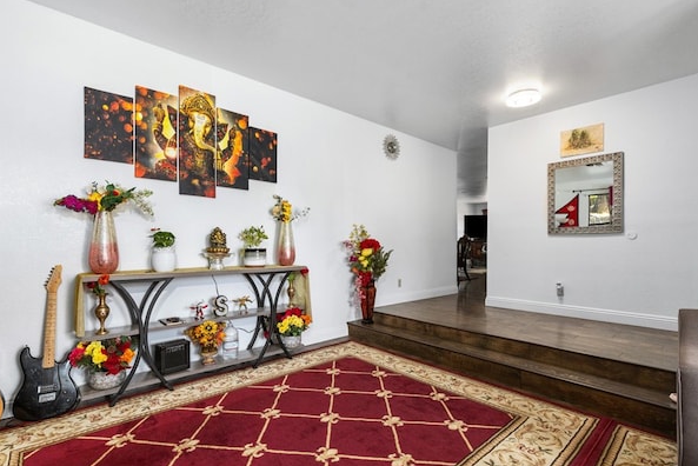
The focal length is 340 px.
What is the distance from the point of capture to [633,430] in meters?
2.14

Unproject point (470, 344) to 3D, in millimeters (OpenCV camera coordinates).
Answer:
(1181, 1091, 3373)

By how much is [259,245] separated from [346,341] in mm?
1549

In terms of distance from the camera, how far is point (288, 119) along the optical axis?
3.74 metres

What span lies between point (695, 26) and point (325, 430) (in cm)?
384

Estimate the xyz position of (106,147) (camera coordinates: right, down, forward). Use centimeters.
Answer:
(-184, -65, 256)

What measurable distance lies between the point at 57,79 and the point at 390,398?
331 centimetres

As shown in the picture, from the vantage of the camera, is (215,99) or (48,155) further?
(215,99)

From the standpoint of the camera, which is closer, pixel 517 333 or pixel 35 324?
pixel 35 324

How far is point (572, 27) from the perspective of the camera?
259 centimetres

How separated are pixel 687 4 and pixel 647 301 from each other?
2676mm

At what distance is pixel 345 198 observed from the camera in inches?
170

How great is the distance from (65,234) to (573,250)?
497cm

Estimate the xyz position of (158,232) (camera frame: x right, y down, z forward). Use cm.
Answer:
(-153, 0, 270)

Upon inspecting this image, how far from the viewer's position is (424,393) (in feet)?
8.56

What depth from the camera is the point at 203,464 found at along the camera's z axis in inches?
68.1

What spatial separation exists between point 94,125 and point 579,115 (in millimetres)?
4845

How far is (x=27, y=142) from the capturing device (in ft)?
7.44

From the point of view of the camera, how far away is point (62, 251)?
2.38m

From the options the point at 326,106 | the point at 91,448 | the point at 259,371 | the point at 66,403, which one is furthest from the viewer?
the point at 326,106

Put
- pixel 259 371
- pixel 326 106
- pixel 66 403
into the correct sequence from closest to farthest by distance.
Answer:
pixel 66 403
pixel 259 371
pixel 326 106

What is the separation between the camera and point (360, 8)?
2.38 meters

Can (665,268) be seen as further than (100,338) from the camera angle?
Yes
